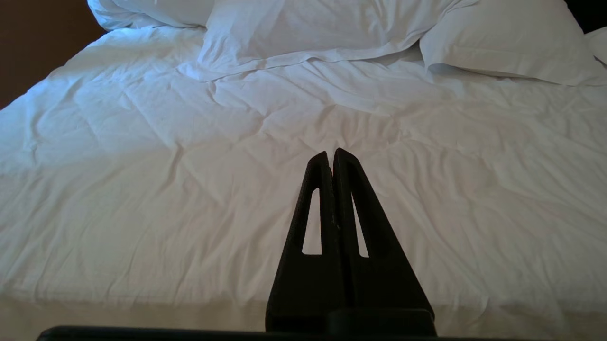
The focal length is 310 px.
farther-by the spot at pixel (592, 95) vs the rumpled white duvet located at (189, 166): 153 mm
